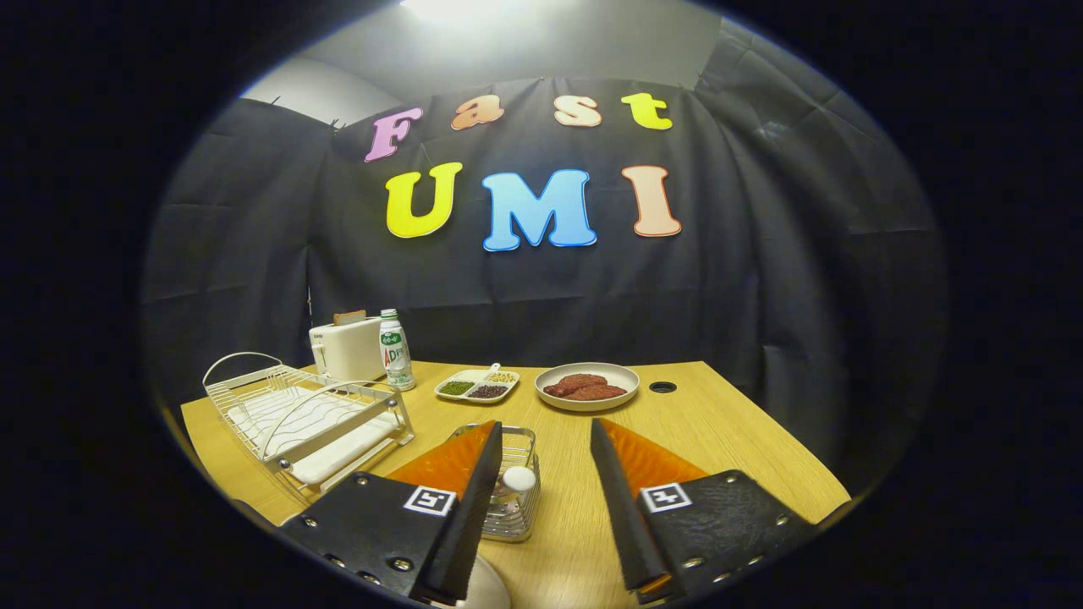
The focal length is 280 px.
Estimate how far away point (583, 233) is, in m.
0.804
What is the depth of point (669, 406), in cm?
42.0
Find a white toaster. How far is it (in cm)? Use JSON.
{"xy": [343, 343], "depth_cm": 46.5}
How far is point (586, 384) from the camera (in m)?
0.523
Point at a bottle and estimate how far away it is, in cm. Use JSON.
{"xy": [393, 339], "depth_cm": 50.5}
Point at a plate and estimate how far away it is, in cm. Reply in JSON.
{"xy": [618, 375], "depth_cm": 55.9}
